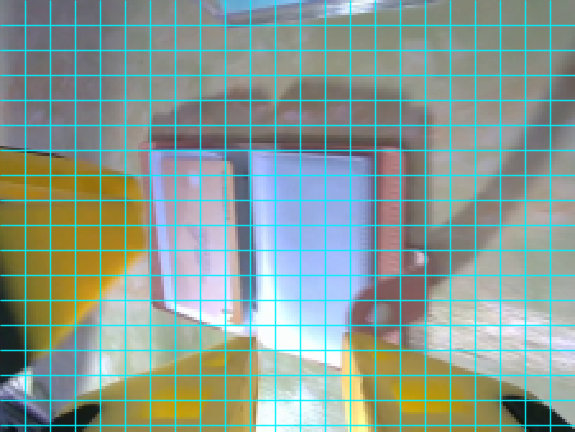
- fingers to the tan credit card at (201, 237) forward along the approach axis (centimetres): 12
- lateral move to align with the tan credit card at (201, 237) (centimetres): 5 to the left
